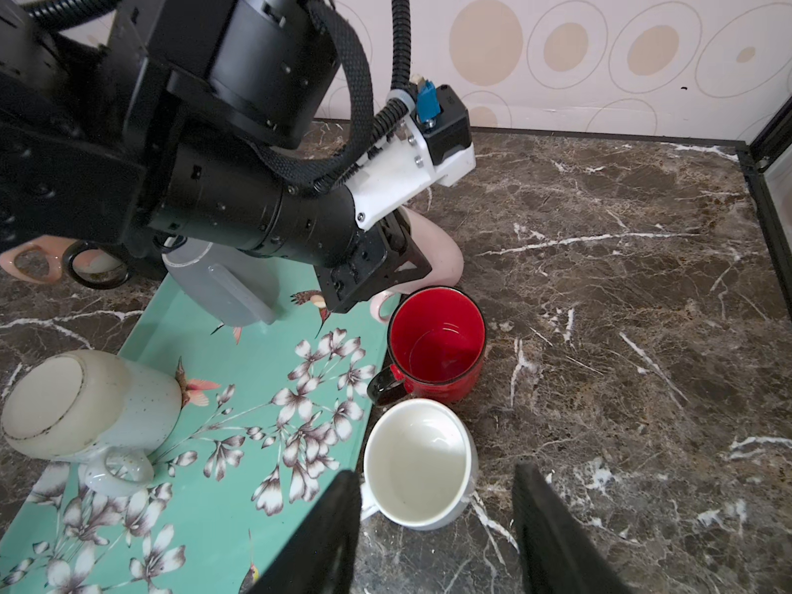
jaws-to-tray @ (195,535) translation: 22 centimetres to the left, then 23 centimetres down, then 12 centimetres forward.
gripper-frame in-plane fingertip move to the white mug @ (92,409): 29 centimetres to the left, then 12 centimetres down.
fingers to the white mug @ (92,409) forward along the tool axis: 14 centimetres.
